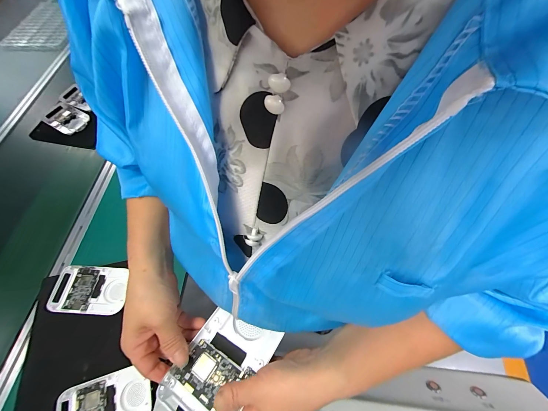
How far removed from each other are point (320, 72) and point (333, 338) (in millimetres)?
281

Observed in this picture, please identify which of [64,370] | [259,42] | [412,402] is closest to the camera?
[259,42]

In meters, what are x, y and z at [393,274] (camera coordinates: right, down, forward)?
(0.081, 0.047, 0.164)

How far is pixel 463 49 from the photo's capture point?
9.7 cm

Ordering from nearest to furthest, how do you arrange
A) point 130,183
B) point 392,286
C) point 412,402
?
point 392,286
point 130,183
point 412,402

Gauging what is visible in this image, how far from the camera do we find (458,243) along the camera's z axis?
0.473ft

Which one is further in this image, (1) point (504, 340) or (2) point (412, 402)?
(2) point (412, 402)

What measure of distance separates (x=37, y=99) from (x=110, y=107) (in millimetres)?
1462

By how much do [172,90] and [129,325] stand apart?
0.943 feet

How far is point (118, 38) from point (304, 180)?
0.156 meters

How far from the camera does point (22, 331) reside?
2.164 ft

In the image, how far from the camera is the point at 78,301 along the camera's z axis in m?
0.584

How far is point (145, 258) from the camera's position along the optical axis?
1.038 ft

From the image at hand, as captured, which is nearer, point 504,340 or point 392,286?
point 392,286

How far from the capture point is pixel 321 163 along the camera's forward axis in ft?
0.494

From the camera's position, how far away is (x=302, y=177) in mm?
155

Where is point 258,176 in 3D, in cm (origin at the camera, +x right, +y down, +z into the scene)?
(-1.1, -2.0, 16.8)

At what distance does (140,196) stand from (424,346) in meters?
0.389

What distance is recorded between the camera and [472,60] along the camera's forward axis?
0.304 feet

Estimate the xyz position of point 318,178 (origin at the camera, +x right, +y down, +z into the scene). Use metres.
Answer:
(0.028, -0.017, 0.155)

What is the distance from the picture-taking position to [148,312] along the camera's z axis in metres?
0.290

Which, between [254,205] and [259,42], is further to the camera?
[254,205]

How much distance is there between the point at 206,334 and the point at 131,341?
0.090 meters
